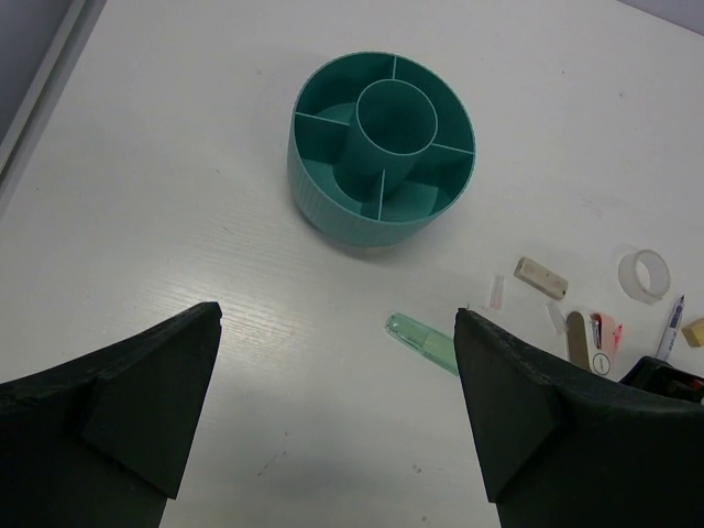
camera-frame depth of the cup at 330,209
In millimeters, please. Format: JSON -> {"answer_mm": 325}
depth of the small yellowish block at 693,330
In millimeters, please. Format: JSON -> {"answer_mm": 457}
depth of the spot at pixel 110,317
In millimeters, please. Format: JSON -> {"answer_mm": 351}
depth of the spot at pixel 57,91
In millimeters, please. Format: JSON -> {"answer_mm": 385}
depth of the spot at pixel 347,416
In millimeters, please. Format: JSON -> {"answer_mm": 373}
